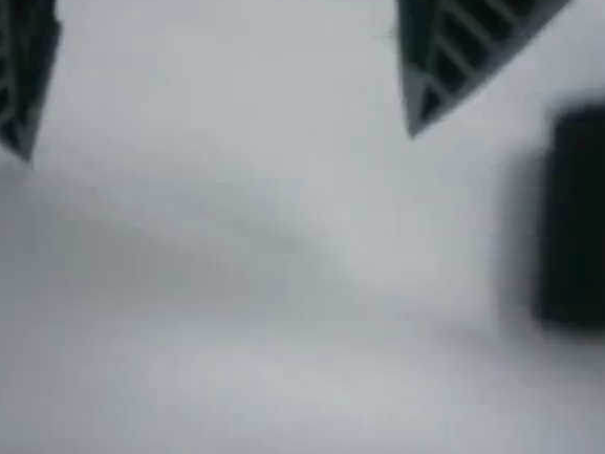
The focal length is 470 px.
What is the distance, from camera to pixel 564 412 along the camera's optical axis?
15.6cm

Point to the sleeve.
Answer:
(588, 215)

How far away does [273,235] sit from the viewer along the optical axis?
15.7 cm

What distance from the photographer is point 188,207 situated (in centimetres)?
15.8

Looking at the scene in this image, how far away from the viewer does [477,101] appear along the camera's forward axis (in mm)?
149

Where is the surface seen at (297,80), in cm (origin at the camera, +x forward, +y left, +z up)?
(15.2, 0.2, 4.7)

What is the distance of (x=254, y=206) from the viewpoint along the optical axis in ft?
0.51

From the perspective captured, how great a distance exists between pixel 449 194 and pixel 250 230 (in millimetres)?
66

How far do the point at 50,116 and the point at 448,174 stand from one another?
13.3 centimetres

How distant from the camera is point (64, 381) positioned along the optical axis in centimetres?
17.2

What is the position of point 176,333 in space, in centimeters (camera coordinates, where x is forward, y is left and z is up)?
(16.5, 4.3, -3.7)

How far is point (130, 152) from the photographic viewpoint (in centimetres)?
15.8

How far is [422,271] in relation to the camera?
156 millimetres

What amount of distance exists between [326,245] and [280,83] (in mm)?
55

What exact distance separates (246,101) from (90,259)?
0.08 meters
